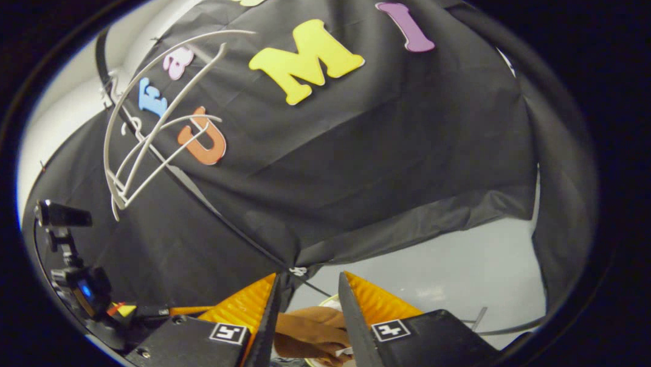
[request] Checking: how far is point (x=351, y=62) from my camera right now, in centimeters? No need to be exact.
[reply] It's about 56 centimeters away.
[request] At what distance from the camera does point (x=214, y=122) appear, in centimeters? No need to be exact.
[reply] 74 centimeters or so.
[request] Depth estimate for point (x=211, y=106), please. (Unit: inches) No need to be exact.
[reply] Approximately 27 inches.
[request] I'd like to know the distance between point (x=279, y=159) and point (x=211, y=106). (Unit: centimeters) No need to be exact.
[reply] Somewhere around 43 centimeters.
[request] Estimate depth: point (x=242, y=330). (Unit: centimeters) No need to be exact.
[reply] Looks like 5 centimeters.
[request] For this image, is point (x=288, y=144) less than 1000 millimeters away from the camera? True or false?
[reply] True
